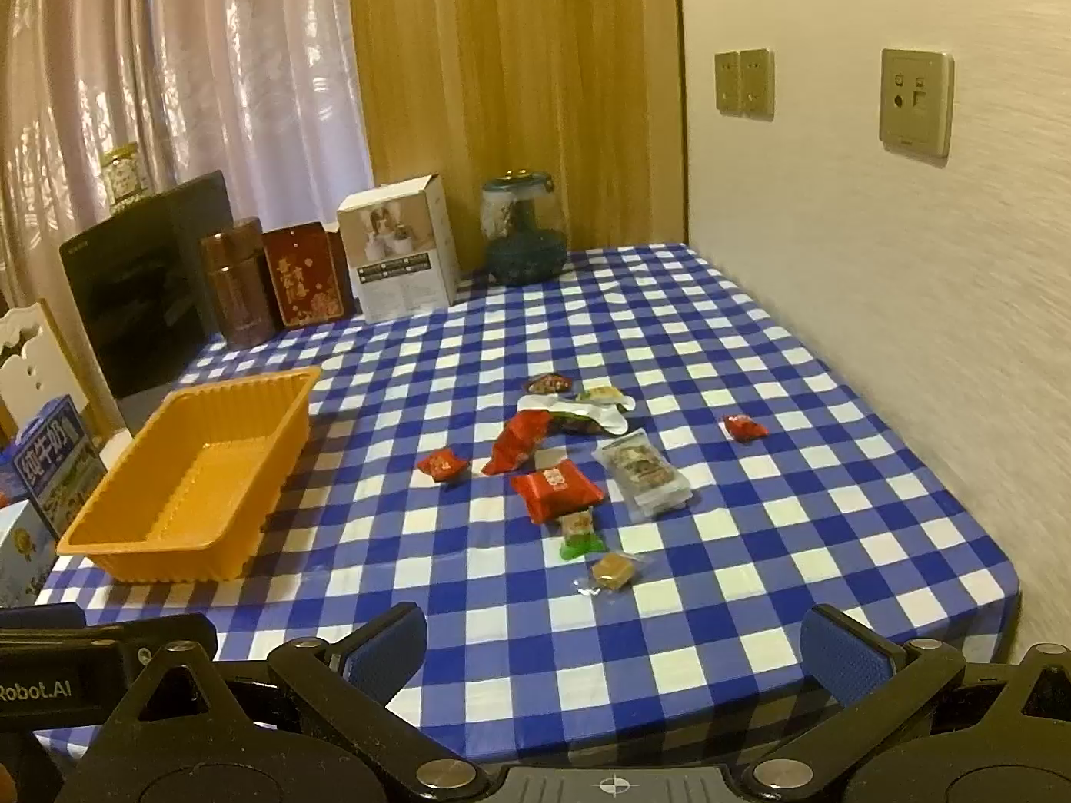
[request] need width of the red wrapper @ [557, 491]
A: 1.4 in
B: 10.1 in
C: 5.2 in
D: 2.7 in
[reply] A: 1.4 in
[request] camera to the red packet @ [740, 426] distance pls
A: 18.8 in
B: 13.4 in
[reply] A: 18.8 in
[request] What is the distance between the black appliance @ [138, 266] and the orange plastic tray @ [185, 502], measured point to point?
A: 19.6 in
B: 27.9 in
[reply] B: 27.9 in
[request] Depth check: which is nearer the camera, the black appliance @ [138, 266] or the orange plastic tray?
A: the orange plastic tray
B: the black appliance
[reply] A: the orange plastic tray
